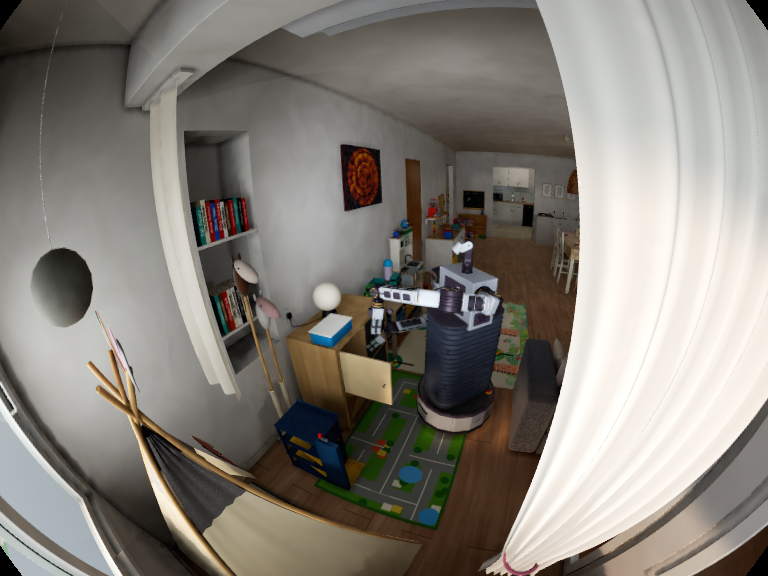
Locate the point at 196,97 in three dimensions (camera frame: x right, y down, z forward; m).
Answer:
(-0.927, -0.942, 0.927)

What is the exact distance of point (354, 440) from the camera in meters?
1.819

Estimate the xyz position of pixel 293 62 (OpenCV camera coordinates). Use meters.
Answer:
(-0.561, -1.399, 1.267)

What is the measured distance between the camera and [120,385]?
1.409ft

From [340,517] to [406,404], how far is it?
1.086m

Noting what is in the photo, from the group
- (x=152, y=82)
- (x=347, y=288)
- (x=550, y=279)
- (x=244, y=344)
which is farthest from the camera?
(x=550, y=279)

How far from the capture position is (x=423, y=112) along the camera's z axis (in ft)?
9.395

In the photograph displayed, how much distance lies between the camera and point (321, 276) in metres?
2.201

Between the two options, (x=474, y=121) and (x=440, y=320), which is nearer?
(x=440, y=320)

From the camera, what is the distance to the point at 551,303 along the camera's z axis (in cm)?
365.5

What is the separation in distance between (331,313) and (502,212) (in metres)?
9.889

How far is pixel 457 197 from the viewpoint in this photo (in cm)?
785.7

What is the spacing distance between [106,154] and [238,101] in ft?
2.645

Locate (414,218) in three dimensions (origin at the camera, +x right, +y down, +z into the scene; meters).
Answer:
(0.483, -1.102, 4.308)

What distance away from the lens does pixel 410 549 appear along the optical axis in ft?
3.194

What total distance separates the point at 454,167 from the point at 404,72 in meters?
6.230

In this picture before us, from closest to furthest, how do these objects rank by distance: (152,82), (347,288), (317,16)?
(317,16) → (152,82) → (347,288)

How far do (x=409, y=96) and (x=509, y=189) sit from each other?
30.499 feet

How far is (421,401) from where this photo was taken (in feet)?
6.149

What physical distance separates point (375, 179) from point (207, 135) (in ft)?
6.183

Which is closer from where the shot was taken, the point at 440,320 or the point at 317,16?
the point at 317,16

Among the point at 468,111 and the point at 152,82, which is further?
the point at 468,111

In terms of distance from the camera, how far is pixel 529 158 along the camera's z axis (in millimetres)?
6551
